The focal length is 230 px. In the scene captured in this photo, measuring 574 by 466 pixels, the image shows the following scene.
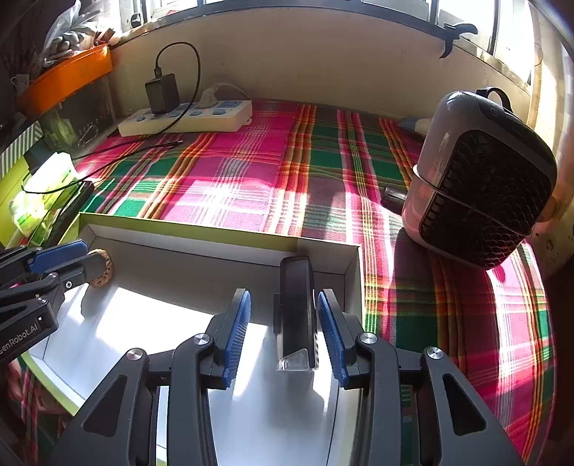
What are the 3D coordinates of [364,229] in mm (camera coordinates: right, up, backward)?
(65, 3, -185)

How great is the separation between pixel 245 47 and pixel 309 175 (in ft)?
0.98

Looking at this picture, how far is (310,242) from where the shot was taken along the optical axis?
13.2 cm

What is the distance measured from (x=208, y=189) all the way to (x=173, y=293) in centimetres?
11.0

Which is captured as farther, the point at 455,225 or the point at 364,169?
the point at 364,169

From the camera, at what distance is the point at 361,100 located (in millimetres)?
348

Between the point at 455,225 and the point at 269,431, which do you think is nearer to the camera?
the point at 269,431

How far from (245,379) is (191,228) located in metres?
0.10

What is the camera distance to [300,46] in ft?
0.95

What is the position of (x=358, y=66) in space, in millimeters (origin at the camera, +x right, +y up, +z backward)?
(124, 286, -301)

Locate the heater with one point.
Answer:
[480,197]

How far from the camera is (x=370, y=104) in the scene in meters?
0.35

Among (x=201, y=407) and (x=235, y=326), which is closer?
(x=201, y=407)

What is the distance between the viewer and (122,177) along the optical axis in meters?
0.23

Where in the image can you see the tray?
[67,77]

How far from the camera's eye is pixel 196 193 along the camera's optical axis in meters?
0.21

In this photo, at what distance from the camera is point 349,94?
34.5 centimetres

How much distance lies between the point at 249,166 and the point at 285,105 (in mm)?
204

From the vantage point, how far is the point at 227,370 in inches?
2.67
